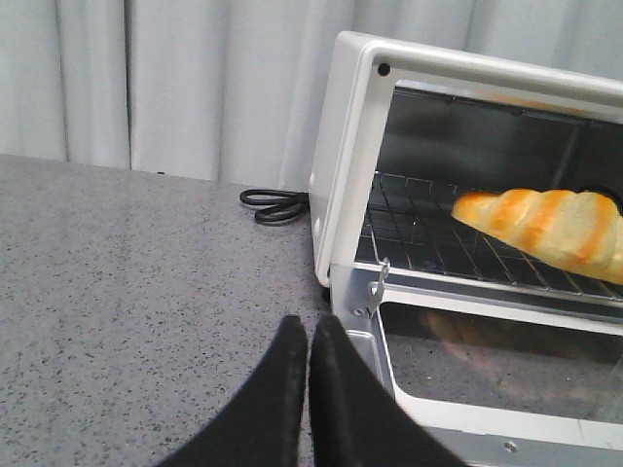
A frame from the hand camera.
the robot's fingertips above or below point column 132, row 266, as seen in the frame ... below
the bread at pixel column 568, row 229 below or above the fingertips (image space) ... above
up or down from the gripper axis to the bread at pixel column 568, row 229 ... down
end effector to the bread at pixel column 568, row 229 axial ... 20.4 cm
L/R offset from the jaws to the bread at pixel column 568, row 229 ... right: 17.7 cm
